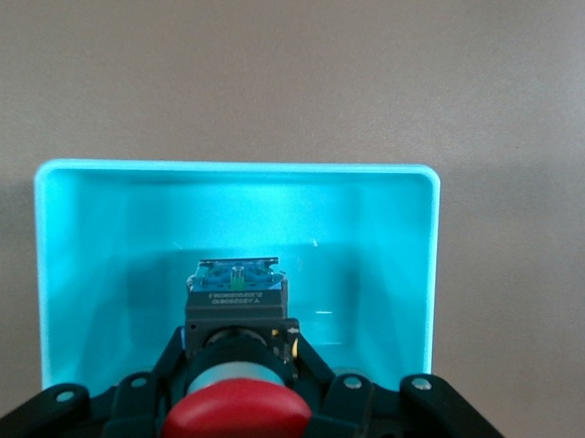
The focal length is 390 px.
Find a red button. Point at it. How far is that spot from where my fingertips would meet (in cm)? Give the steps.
Where the fingertips would meet: at (241, 348), depth ≈ 16.4 cm
Red button: at (237, 416), depth ≈ 8.6 cm
Forward = object depth - fingertip depth = 8.6 - 16.4 = -7.8 cm
Right of the fingertips ≈ 0.4 cm
Down from the fingertips ≈ -1.4 cm
Straight-line distance = √(forward² + right² + down²) = √((-7.8)² + 0.4² + (-1.4)²) = 7.9 cm
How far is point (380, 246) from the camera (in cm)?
18.6
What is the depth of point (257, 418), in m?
0.086
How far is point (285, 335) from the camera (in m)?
0.125
